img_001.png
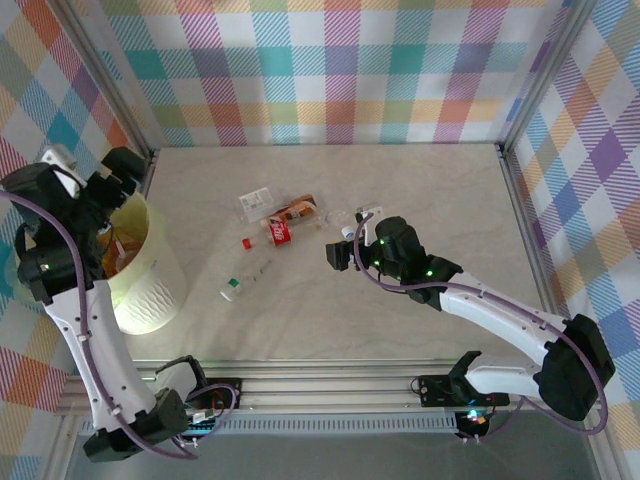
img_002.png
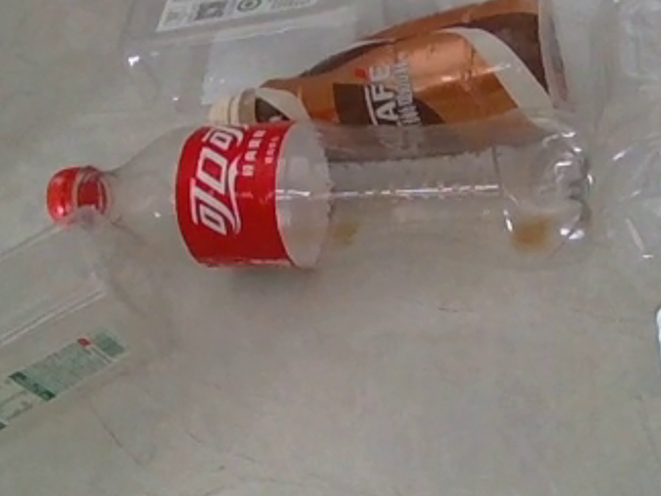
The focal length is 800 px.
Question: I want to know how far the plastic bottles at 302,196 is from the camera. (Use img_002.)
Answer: 31.7 cm

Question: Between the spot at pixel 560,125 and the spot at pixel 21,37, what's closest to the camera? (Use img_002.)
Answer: the spot at pixel 560,125

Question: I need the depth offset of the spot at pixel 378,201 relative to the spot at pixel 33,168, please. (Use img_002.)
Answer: -13.2 cm

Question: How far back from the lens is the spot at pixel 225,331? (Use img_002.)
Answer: 35.4 cm

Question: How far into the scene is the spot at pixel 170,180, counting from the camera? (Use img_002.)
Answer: 33.3 cm

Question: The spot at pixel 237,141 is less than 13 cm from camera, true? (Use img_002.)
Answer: no

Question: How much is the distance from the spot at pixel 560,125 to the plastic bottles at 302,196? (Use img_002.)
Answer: 10.2 cm

